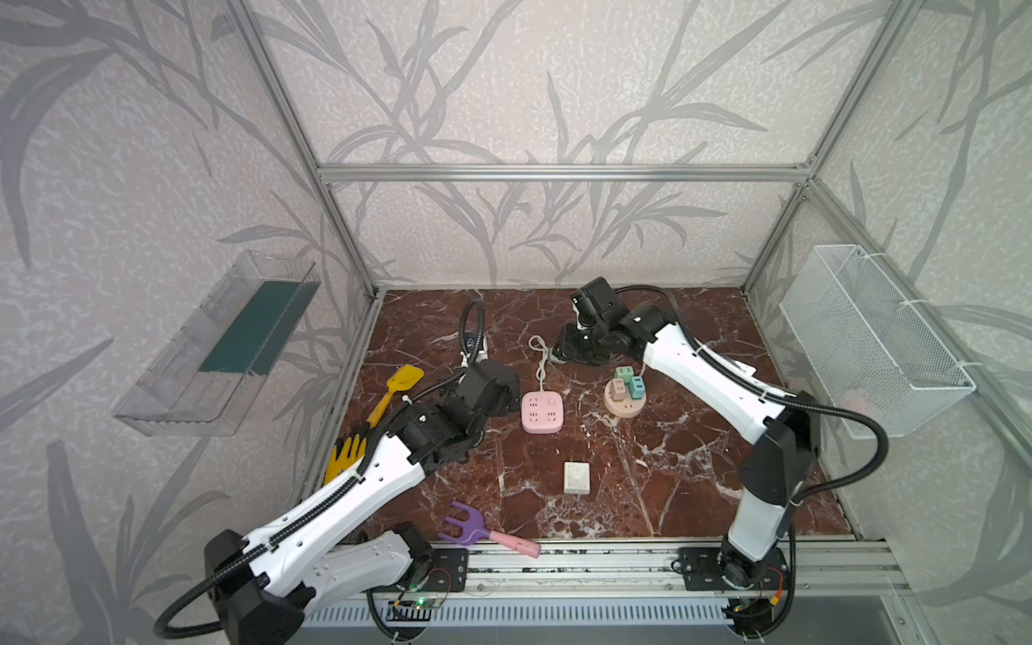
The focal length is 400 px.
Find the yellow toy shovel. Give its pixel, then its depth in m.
(400, 380), 1.015 m
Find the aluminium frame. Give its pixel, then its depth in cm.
(328, 174), 95.7 cm
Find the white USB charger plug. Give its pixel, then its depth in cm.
(576, 477), 84.4 cm
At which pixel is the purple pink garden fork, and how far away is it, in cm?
(473, 532), 78.0 cm
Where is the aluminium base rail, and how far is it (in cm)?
(821, 572), 76.7 cm
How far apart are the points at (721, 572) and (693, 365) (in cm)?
48.5
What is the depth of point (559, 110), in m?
0.88
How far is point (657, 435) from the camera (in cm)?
93.9
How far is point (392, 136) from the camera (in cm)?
91.4
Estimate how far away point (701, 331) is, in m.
1.15
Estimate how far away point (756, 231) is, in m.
1.13
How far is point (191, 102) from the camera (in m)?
0.65
